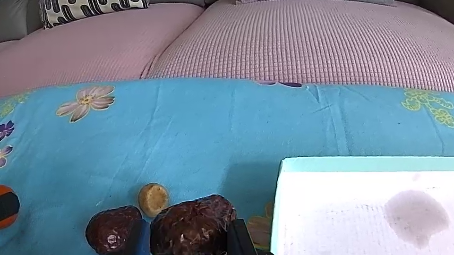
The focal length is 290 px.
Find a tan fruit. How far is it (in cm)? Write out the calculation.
Location: (154, 196)
Opposite edges: (140, 208), (165, 188)
Apparent size = √((165 - 140)² + (208 - 188)²) = 32 px
Actual size ≈ 2.4 cm
Depth = focal length · actual size / apparent size = 290 · 2.4 / 32 = 21.8 cm
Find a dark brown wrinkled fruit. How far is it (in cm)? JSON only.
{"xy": [188, 234], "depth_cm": 11.5}
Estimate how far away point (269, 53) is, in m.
0.396
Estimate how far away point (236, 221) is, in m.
0.117
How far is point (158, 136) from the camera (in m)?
0.288
